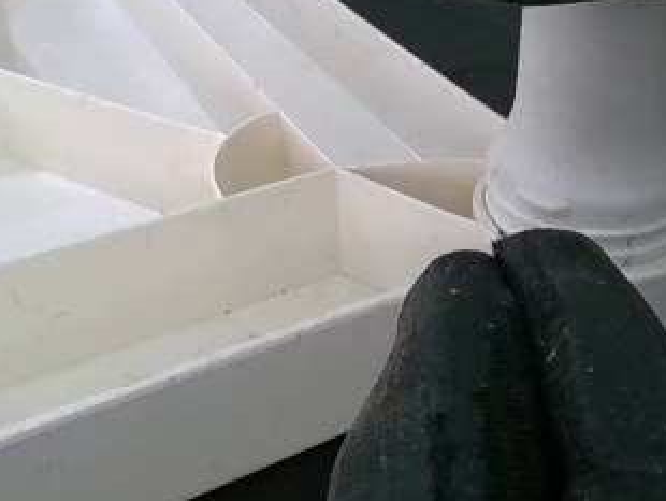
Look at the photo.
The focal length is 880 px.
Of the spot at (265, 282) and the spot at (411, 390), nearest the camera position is the spot at (411, 390).
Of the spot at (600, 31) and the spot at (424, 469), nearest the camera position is the spot at (424, 469).
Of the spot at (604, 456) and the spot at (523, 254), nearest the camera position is the spot at (604, 456).
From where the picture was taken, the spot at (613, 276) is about 8.0 cm away.
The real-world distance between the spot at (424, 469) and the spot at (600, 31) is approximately 12.3 cm.
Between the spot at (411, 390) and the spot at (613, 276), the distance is 2.4 cm.
